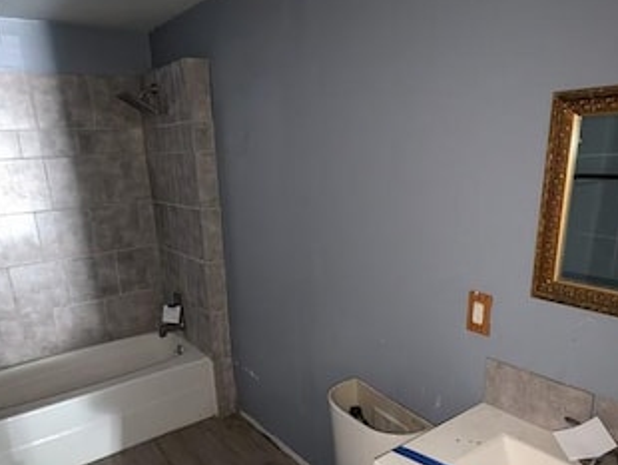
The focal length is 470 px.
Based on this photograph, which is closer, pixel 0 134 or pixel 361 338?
pixel 361 338

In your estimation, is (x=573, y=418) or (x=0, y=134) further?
(x=0, y=134)

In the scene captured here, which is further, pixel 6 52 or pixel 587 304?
pixel 6 52

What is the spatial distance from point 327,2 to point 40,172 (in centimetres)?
192

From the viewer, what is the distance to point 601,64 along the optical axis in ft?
3.64

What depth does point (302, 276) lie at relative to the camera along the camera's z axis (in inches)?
81.1

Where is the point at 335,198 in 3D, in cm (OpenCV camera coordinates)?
(10, -11, 182)

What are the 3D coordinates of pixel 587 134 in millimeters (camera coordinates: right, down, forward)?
(637, -209, 1148)

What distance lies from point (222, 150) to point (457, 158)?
139 centimetres

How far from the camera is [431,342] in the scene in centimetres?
152

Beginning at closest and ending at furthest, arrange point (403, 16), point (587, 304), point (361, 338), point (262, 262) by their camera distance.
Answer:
1. point (587, 304)
2. point (403, 16)
3. point (361, 338)
4. point (262, 262)

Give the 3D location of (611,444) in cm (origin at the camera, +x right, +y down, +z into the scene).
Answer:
(71, 51, 107)

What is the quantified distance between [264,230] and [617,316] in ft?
4.92

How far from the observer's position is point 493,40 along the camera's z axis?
1.29 meters

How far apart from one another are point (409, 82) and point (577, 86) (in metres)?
0.48

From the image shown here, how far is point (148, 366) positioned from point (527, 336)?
2350 mm

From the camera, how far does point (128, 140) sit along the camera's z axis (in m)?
2.98

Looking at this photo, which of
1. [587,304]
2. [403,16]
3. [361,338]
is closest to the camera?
[587,304]

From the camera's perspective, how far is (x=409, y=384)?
1612 mm

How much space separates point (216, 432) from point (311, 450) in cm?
68

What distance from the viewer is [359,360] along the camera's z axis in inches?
71.1

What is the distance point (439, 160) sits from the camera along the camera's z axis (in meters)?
1.44

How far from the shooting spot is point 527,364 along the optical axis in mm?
1271
